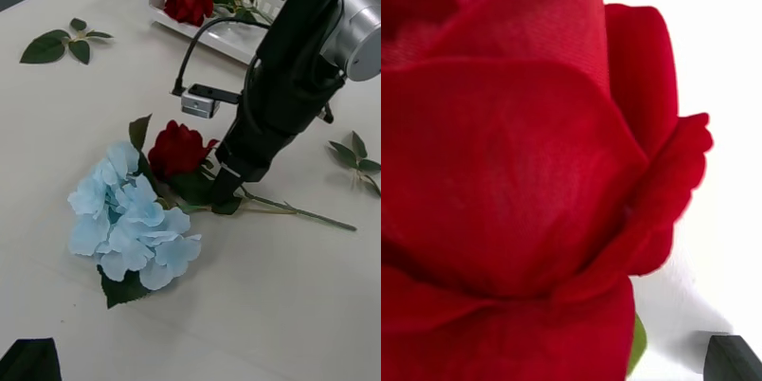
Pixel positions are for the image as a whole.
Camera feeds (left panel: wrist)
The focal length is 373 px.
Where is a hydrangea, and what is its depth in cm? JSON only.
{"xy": [133, 222], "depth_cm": 35.7}
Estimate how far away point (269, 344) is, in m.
0.399
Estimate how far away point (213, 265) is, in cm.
44.0
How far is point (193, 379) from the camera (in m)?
0.355
